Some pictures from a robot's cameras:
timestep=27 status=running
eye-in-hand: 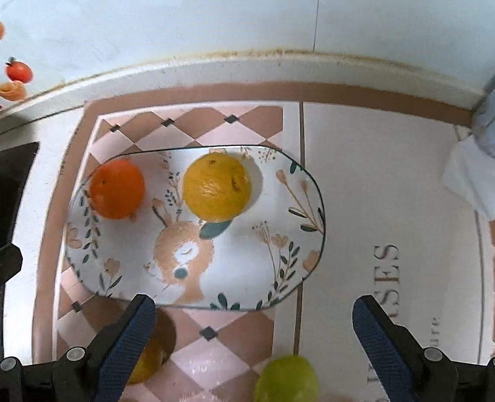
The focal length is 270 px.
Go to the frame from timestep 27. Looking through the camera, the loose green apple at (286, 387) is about 7 inches away.
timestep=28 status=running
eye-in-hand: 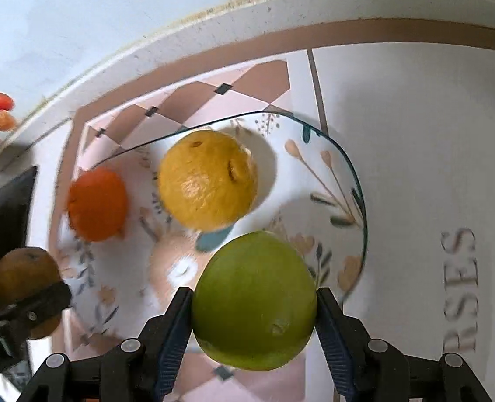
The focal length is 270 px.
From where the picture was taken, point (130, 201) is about 9 inches away.
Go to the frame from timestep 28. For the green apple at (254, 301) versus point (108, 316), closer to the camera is the green apple at (254, 301).
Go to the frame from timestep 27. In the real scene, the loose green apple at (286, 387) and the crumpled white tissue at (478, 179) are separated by 13 inches, point to point.
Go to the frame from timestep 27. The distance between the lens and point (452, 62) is 9 inches.
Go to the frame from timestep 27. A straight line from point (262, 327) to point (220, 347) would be 2 inches long.
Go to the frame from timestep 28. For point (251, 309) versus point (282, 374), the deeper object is point (282, 374).
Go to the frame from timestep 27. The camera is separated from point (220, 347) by 9 inches.
